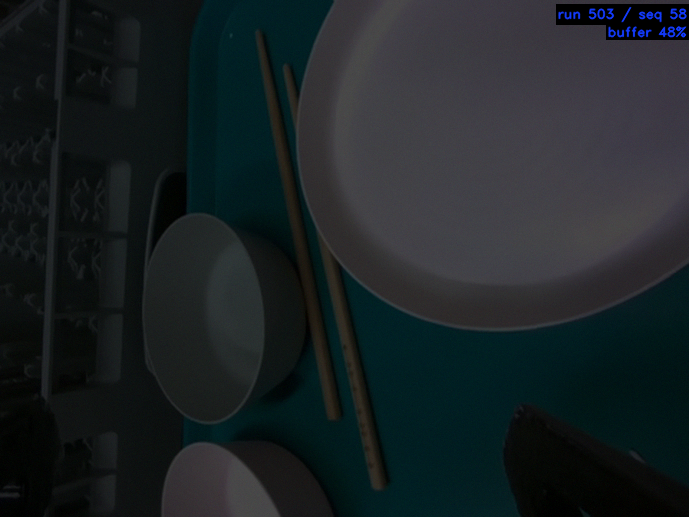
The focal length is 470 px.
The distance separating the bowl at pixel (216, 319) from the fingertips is 238 millimeters.
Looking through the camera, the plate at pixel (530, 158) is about 189 millimeters away.
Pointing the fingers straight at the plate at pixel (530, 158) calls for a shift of 102 millimeters to the right and 29 millimeters up.
